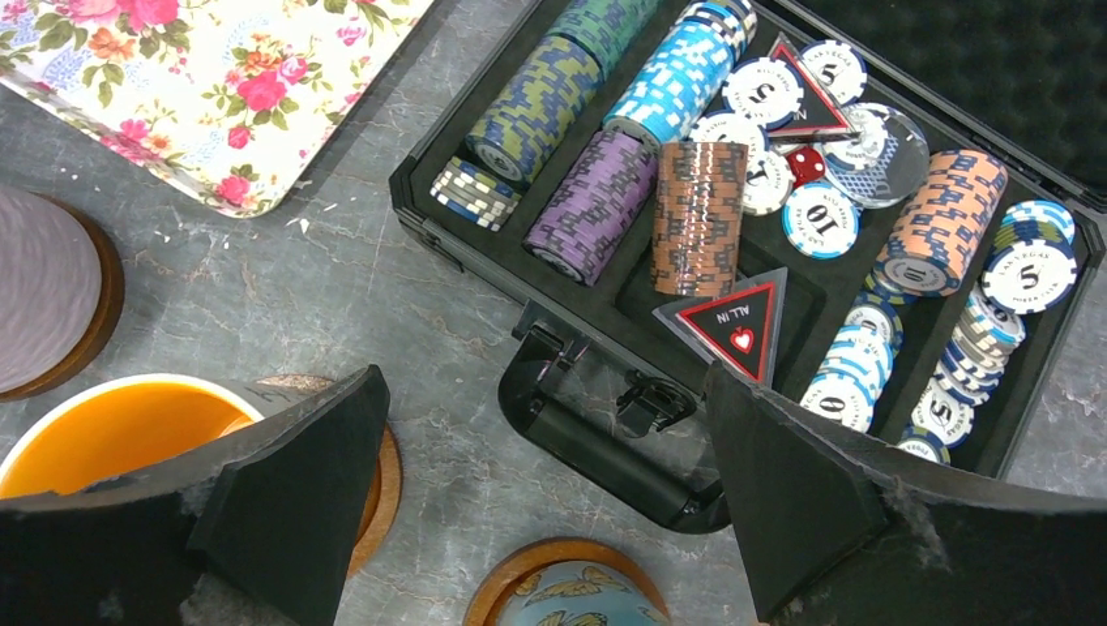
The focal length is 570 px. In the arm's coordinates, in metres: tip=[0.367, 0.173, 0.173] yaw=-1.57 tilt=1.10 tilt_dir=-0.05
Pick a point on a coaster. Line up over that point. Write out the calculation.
Coaster: pixel (555, 551)
Spot straight below the gripper: (517, 404)
Gap right in the image ~ 0.021 m
Gap up in the image ~ -0.073 m
Image right, in the arm's axes = (cos(yaw), sin(yaw)) = (cos(-1.57), sin(-1.57)) = (0.001, -1.000)
Image up, in the arm's axes = (-sin(yaw), cos(yaw)) = (1.000, 0.001)
Move = gap right * image right + gap up * image up = 0.021 * (0.001, -1.000) + (-0.073) * (1.000, 0.001) = (-0.073, -0.021) m
Goal = tip + move = (0.367, 0.173) + (-0.073, -0.021) = (0.294, 0.152) m
Distance to move = sqrt((-0.073)**2 + (-0.021)**2) = 0.076 m
Lined up to begin with (within 0.02 m)? 0.076 >= 0.02, so no
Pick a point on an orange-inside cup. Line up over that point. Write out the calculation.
Orange-inside cup: pixel (144, 417)
Spot straight below the gripper: (517, 404)
Gap right in the image ~ -0.137 m
Gap up in the image ~ -0.009 m
Image right, in the arm's axes = (cos(yaw), sin(yaw)) = (cos(-1.57), sin(-1.57)) = (0.001, -1.000)
Image up, in the arm's axes = (-sin(yaw), cos(yaw)) = (1.000, 0.001)
Move = gap right * image right + gap up * image up = -0.137 * (0.001, -1.000) + (-0.009) * (1.000, 0.001) = (-0.009, 0.137) m
Goal = tip + move = (0.367, 0.173) + (-0.009, 0.137) = (0.358, 0.310) m
Distance to move = sqrt((-0.009)**2 + 0.137**2) = 0.137 m
Lined up to begin with (within 0.02 m)? 0.137 >= 0.02, so no
